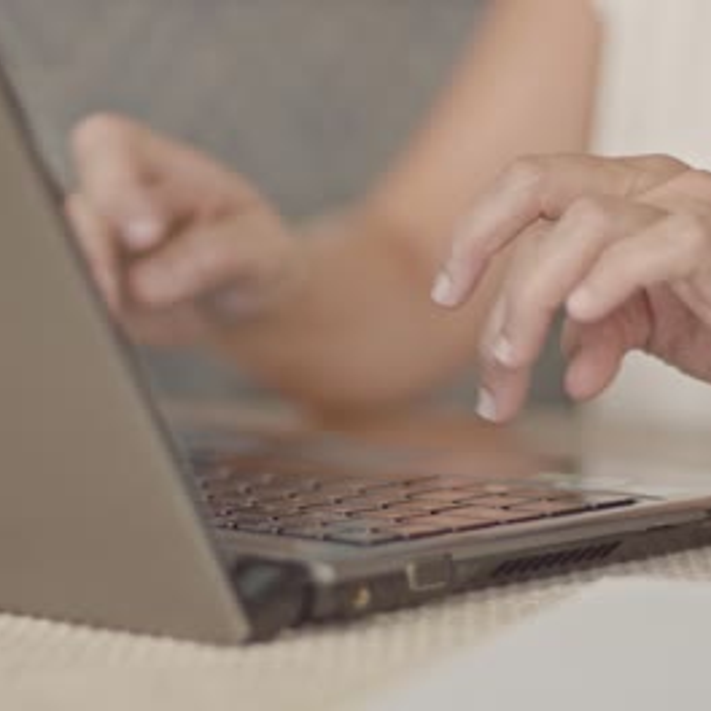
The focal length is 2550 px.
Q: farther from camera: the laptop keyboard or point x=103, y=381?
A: the laptop keyboard
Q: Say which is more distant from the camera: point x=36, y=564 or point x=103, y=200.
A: point x=103, y=200
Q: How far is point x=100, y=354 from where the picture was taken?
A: approx. 0.745 meters
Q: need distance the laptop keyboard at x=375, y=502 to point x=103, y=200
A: approx. 0.432 meters
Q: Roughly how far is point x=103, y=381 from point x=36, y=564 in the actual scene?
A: approx. 0.084 meters
